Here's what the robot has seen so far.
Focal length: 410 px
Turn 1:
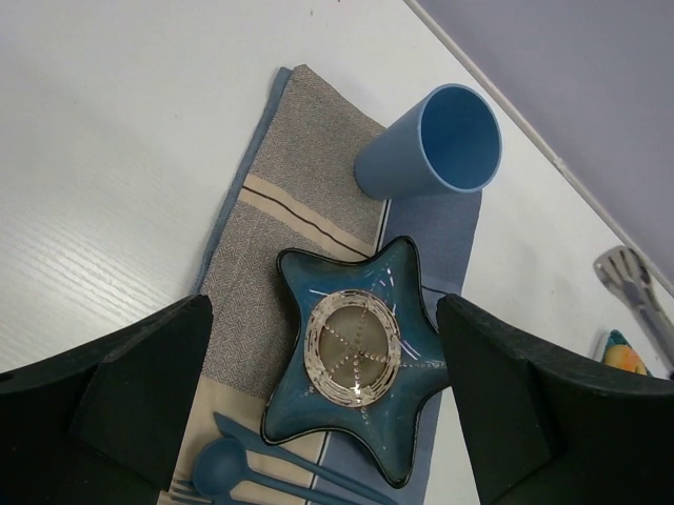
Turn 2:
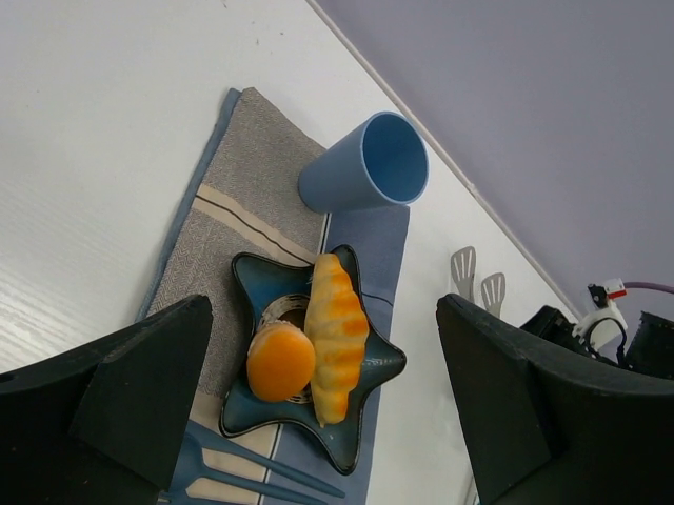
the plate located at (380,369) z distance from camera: 429 millimetres
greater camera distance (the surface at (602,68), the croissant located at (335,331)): the surface at (602,68)
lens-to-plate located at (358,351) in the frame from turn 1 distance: 374 millimetres
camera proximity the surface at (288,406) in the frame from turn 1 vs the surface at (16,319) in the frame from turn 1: the surface at (16,319) in the frame from turn 1
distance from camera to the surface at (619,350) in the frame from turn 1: 558 millimetres
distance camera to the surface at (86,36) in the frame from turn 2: 346 millimetres
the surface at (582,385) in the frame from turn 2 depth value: 66 millimetres
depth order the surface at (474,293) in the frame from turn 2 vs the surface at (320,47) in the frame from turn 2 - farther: the surface at (474,293) in the frame from turn 2
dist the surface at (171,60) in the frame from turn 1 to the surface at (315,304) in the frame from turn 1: 242 millimetres
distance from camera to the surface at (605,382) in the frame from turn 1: 68 millimetres
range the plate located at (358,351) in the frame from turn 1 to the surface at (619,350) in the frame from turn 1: 411 millimetres
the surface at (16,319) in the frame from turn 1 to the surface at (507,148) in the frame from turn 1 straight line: 572 millimetres
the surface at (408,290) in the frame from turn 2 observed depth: 537 millimetres
